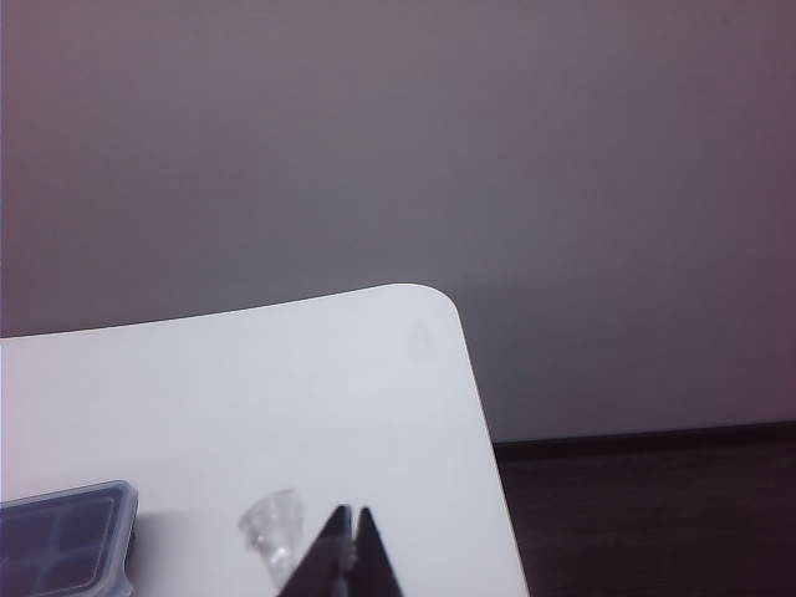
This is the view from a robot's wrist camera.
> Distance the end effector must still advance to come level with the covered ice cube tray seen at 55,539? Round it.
12 centimetres.
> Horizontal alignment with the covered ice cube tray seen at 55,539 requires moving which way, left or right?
Left.
